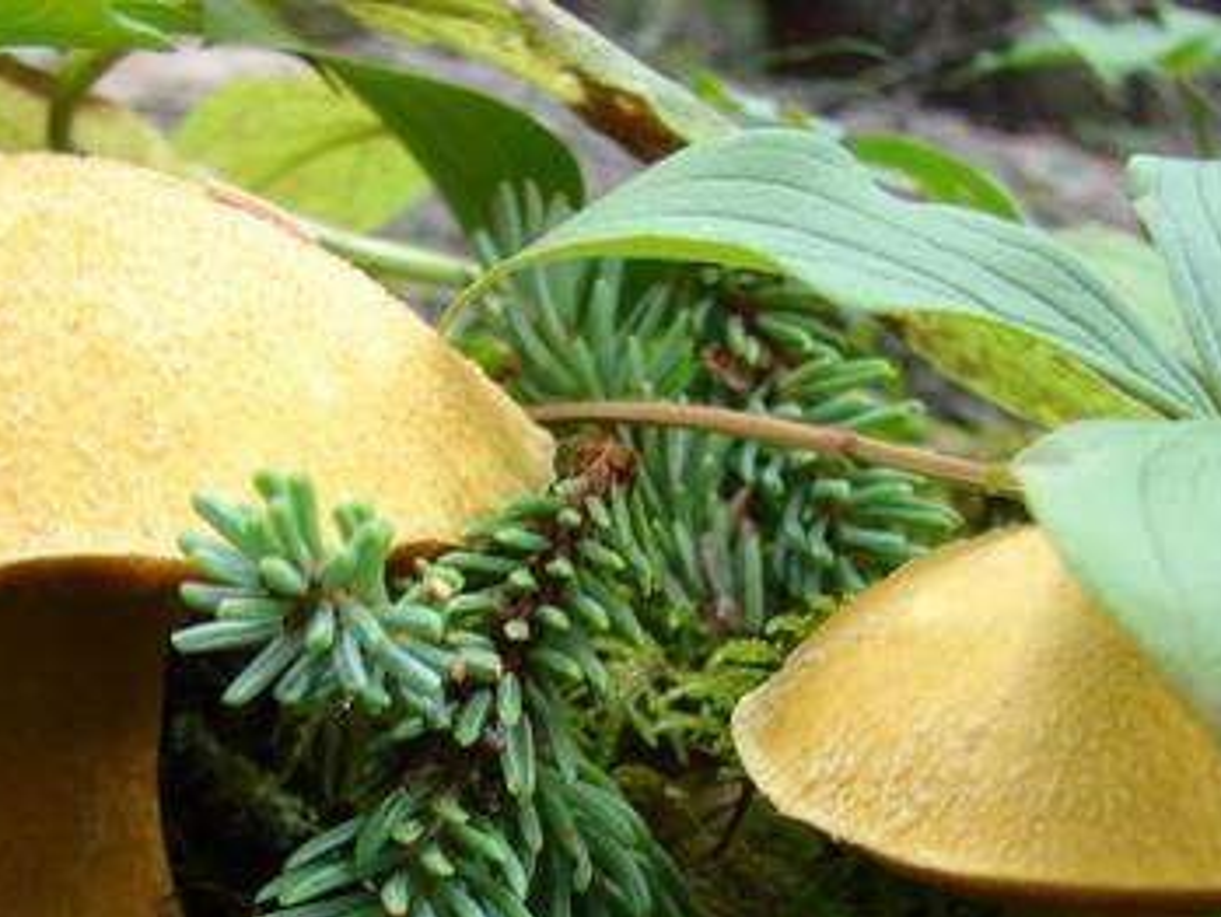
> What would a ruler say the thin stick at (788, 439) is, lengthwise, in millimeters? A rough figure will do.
I make the thin stick at (788, 439) about 42 mm.
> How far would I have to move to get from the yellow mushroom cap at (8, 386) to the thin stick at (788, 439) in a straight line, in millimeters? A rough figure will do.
They're about 72 mm apart.
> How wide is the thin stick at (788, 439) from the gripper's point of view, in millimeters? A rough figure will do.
Looks like 2 mm.
